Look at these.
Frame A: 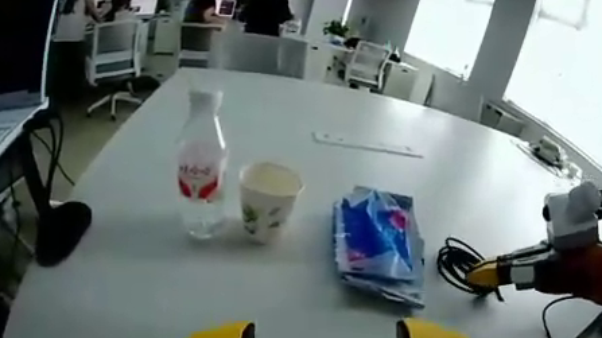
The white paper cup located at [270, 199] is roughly 58 mm across.
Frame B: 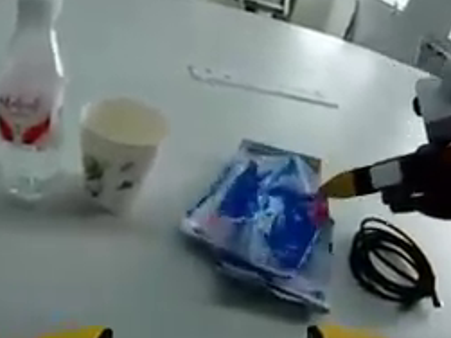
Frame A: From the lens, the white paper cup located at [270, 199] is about 293 mm away.
